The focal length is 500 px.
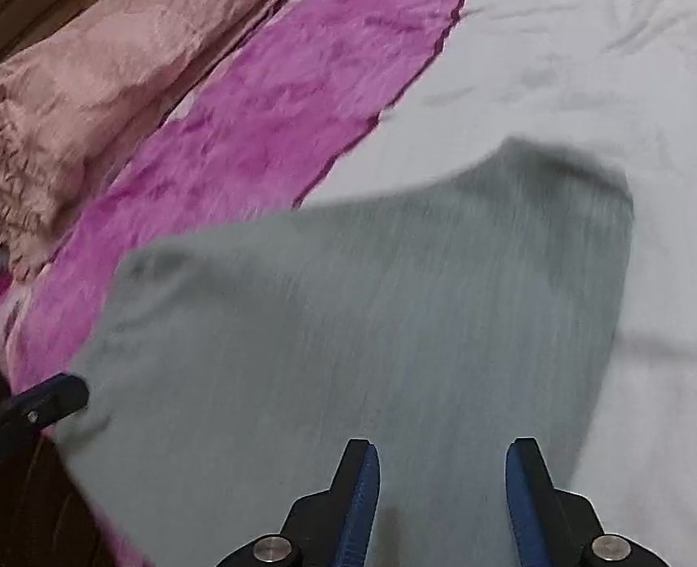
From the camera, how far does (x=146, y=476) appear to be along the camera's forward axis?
22.2cm

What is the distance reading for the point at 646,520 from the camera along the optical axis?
11.0 centimetres

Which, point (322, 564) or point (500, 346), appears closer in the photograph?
point (322, 564)

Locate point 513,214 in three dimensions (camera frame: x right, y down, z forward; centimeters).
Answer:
(6.5, -2.8, 19.1)

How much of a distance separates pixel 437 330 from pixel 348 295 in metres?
0.045

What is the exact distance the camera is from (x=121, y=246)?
0.466 m

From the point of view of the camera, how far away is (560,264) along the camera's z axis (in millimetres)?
169

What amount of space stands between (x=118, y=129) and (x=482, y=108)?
1.754ft

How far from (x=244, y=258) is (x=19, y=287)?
60.4cm

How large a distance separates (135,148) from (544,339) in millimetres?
633

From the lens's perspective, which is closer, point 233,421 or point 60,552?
point 233,421

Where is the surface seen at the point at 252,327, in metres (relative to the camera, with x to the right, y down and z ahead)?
(-0.045, 0.020, 0.232)

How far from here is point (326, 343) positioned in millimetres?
204

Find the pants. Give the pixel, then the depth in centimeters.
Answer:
(345, 339), 19.9 centimeters

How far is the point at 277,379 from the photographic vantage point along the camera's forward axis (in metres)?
0.209

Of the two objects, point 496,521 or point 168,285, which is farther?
point 168,285

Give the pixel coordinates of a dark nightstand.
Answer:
(27, 523)

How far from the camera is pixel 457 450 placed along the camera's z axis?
15.4 cm

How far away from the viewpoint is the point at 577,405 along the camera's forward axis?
0.140 m
